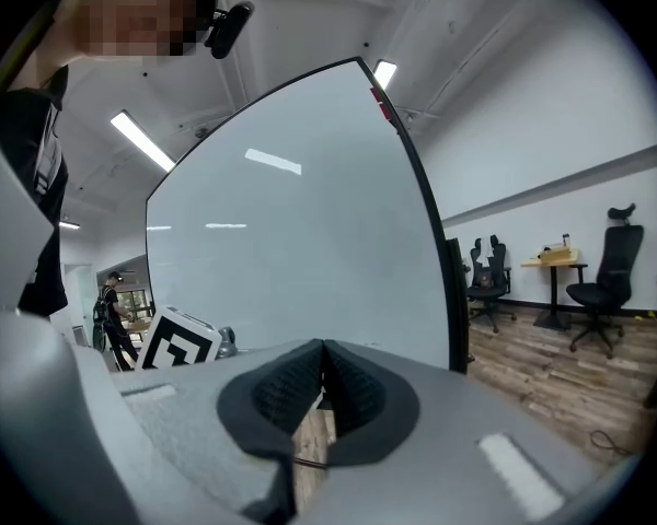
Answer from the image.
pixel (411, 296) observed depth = 30 cm
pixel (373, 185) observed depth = 31 cm
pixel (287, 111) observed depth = 34 cm
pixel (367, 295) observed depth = 32 cm
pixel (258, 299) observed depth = 39 cm
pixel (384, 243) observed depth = 31 cm
